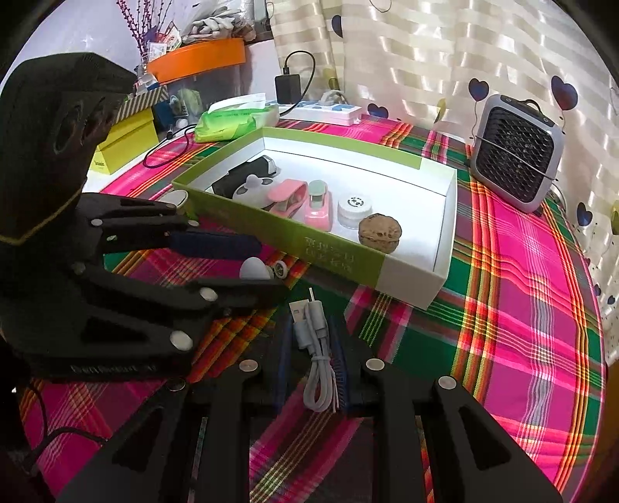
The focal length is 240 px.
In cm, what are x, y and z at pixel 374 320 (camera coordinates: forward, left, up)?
(13.8, -4.0, -3.7)

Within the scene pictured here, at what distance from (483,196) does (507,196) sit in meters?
0.042

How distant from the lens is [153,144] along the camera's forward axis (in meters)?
0.416

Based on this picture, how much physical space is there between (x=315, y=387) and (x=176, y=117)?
0.705m

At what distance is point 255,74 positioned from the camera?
0.498 metres

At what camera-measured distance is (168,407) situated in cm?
5.3

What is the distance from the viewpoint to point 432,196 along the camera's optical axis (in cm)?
21.7

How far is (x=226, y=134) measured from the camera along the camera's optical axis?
1.075 ft

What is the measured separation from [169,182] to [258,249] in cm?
21.7

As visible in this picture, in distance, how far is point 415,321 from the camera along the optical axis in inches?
5.32

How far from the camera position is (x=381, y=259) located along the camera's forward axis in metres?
0.129

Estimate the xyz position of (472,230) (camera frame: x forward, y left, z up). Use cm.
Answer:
(18.9, -15.9, 2.8)

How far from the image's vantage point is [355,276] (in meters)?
0.152

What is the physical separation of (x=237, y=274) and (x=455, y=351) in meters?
0.156

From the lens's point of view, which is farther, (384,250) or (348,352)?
(384,250)

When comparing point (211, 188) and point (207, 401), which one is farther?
point (211, 188)
